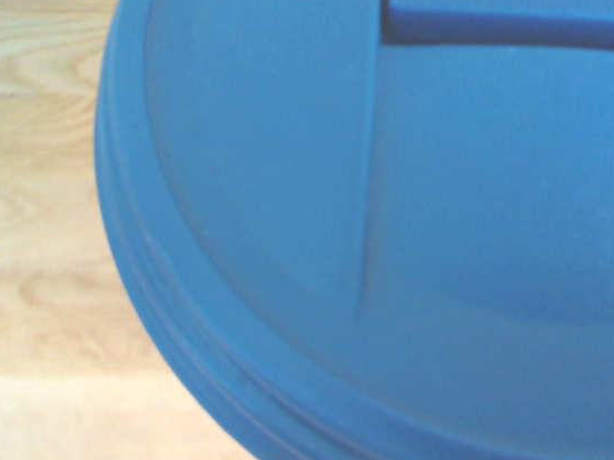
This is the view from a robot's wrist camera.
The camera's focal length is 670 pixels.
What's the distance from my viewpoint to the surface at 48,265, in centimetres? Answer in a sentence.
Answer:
The surface at 48,265 appears at a camera distance of 33 cm.
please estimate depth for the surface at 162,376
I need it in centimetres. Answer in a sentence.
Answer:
The distance from the camera to the surface at 162,376 is 31 cm.
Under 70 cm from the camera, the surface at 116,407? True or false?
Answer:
true
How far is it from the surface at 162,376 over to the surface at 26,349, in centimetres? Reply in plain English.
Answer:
Straight-line distance, the surface at 162,376 to the surface at 26,349: 7 cm.
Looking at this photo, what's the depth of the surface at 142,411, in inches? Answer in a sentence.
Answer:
The surface at 142,411 appears at a camera distance of 12 in.
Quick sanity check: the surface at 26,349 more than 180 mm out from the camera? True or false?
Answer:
true
